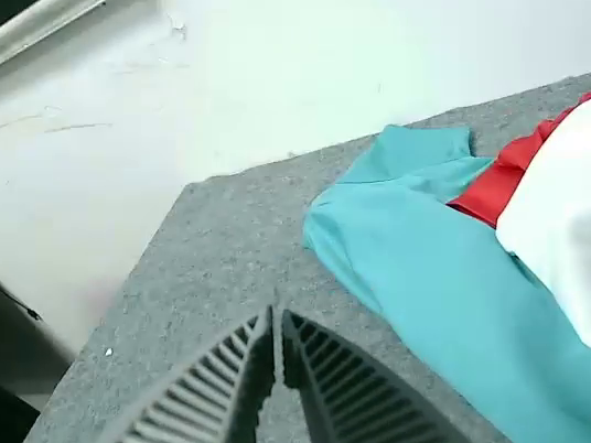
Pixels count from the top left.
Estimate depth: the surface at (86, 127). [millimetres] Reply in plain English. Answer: Relative to the camera, the surface at (86, 127) sits at a depth of 699 mm.
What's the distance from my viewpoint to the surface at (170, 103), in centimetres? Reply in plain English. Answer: In camera coordinates, the surface at (170, 103) has a depth of 63.6 cm.
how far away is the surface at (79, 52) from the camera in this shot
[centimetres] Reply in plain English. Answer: Along the camera's viewing axis, the surface at (79, 52) is 61.9 cm out.
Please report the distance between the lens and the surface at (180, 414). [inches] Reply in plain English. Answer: From the lens, the surface at (180, 414) is about 3.5 in away.
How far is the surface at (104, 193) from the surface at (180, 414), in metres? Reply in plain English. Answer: Measured in 3D, the distance from the surface at (104, 193) to the surface at (180, 414) is 0.737 m.
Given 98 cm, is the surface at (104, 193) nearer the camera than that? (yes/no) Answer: Yes
